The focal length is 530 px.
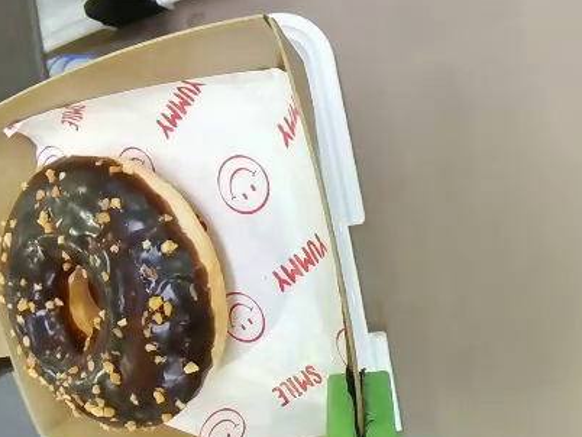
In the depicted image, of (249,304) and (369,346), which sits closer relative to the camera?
(249,304)

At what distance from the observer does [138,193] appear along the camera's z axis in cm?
14.6

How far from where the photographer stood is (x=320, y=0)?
1.349 ft

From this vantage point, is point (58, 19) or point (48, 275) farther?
point (58, 19)

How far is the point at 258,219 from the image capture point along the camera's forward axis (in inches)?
6.11

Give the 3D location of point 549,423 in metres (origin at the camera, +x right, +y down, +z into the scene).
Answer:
(0.259, 0.203, 0.453)

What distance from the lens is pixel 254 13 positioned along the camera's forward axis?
16.60 inches

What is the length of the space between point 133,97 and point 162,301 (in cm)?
6.6

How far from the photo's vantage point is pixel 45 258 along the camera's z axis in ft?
0.513

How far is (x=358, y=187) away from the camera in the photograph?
0.419 meters

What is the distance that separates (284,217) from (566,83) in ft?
1.147

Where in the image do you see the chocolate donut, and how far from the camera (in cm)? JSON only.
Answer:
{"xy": [109, 284], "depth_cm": 14.5}

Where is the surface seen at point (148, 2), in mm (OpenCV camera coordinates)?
(-117, -178, 395)

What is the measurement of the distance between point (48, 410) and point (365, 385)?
0.136m

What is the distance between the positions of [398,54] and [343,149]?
9.3 cm

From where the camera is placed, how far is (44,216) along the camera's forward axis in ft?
0.506

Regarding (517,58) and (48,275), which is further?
(517,58)

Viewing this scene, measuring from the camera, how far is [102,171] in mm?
148
